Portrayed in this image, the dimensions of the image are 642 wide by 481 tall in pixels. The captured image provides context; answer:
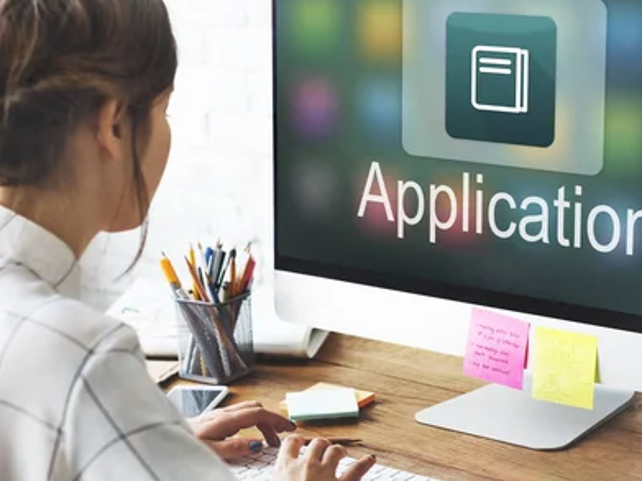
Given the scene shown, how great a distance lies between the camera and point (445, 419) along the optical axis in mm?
1590

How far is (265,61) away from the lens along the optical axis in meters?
2.24

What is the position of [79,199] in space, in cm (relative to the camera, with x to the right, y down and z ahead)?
(-20, -3, 120)

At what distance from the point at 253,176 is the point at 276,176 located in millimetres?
610

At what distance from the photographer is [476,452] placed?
1.50m

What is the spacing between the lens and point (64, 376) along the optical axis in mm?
1055

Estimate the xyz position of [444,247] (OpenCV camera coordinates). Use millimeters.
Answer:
(133, 7, 1559)

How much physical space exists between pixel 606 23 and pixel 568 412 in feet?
1.46

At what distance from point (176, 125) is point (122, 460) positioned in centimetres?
141

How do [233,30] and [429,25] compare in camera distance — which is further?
[233,30]

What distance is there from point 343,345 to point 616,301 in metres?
0.51

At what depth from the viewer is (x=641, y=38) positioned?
1365 millimetres

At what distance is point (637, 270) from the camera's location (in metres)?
1.42

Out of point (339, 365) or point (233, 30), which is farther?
point (233, 30)

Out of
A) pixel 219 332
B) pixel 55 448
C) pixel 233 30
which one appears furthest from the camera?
pixel 233 30

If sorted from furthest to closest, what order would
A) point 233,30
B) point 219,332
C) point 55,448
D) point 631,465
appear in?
point 233,30
point 219,332
point 631,465
point 55,448

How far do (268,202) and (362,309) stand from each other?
2.17 feet

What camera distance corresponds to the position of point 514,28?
1.45 metres

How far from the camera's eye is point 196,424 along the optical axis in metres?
1.52

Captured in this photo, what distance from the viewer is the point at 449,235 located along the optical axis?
5.09 feet

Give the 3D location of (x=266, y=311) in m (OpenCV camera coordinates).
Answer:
(-0.07, 0.10, 1.95)

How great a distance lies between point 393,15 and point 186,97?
0.87 meters
